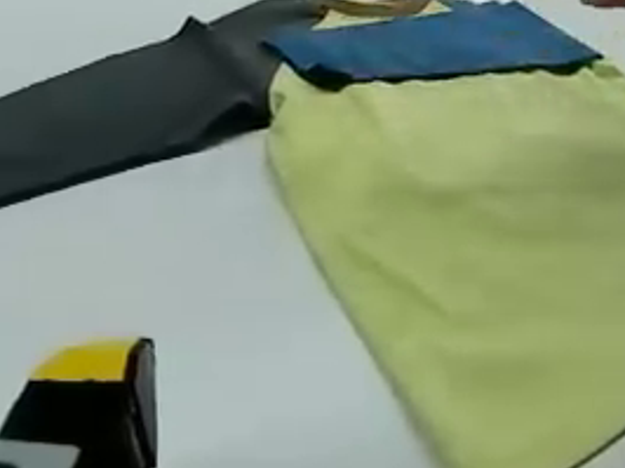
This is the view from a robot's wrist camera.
Input: So is point (499, 104) further from the camera than 67 centimetres, would you say?
Output: no
Input: Find the distance between point (419, 353) and the camera. Round it. Don't use digits.
Output: eighteen centimetres
Input: Estimate the distance that separates point (308, 5) and point (76, 255). Round it. Don't use digits.
Output: thirty-one centimetres
Input: depth of point (308, 5)
Round it. Don't use digits.
Output: forty-one centimetres
